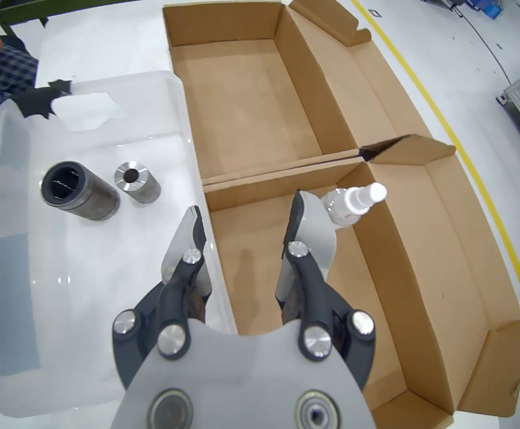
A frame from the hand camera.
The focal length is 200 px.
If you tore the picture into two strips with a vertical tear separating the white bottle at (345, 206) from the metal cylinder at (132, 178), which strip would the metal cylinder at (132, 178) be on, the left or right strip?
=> left
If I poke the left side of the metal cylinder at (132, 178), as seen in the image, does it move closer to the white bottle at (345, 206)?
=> yes
